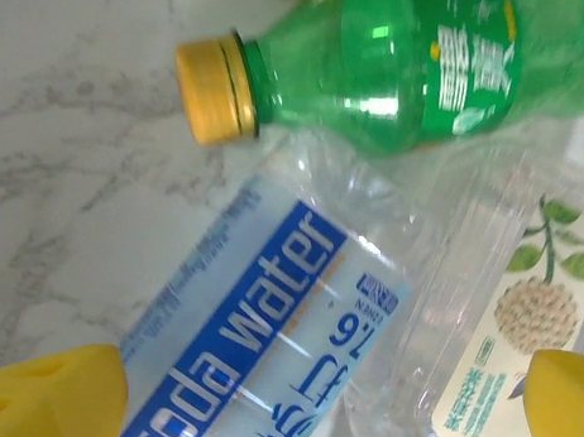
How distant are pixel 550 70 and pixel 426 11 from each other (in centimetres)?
4.6

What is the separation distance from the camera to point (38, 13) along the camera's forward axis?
0.551ft

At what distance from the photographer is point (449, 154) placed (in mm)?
188

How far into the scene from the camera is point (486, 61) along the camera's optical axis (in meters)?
0.133

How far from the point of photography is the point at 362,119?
14.3 centimetres

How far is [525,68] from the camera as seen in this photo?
0.457 ft

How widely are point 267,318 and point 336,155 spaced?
5.3 centimetres

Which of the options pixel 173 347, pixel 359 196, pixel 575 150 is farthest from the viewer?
pixel 575 150

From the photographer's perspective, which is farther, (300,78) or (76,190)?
(76,190)

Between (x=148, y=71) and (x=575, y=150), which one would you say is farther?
(x=575, y=150)

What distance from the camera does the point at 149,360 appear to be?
0.121 meters

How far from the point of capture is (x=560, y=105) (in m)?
0.157

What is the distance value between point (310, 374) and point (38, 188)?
0.109 metres

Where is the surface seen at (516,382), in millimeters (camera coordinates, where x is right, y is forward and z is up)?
(62, 133, -45)

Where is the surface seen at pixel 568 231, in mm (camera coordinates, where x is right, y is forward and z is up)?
(77, 134, -4)

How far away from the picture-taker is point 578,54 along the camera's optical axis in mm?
146

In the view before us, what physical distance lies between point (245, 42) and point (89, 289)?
0.096 m

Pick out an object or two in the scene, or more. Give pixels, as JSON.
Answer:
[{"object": "soda water bottle", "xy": [249, 374]}]
